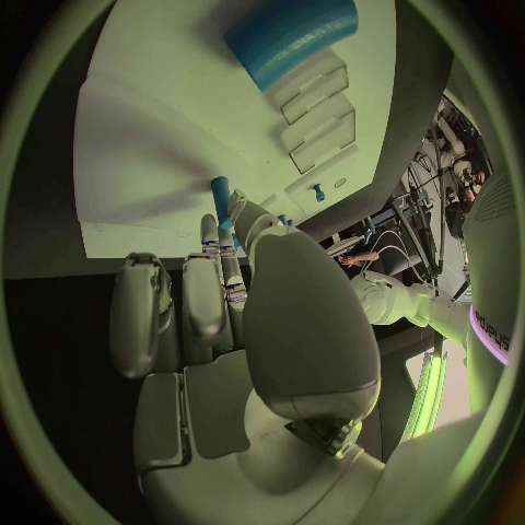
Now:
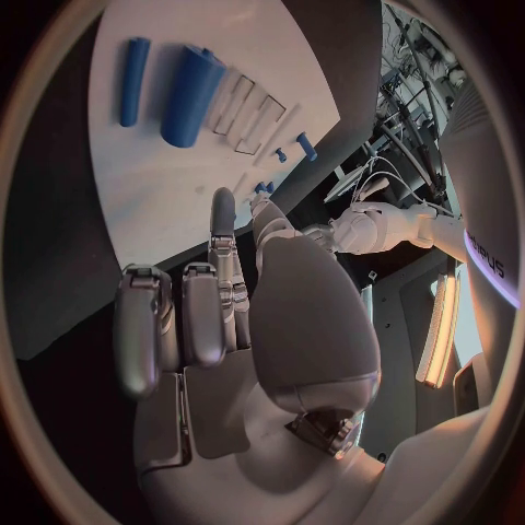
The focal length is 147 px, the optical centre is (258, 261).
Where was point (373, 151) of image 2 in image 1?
[372, 225]
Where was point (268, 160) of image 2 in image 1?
[302, 192]
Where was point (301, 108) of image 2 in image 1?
[356, 151]
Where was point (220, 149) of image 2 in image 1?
[266, 144]
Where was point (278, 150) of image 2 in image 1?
[316, 186]
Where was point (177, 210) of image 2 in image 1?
[180, 199]
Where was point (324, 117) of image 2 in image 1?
[363, 173]
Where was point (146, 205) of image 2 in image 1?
[141, 161]
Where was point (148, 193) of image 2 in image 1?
[152, 142]
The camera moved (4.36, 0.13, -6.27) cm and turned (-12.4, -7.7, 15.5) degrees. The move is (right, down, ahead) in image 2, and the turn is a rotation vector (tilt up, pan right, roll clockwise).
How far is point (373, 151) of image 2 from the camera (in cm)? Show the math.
Same point in image 1: (372, 225)
Lens distortion: too large to triangulate
Estimated depth ~ 88.0 cm
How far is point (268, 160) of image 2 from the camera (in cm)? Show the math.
Same point in image 1: (302, 192)
Lens distortion: too large to triangulate
Estimated depth ~ 23.6 cm
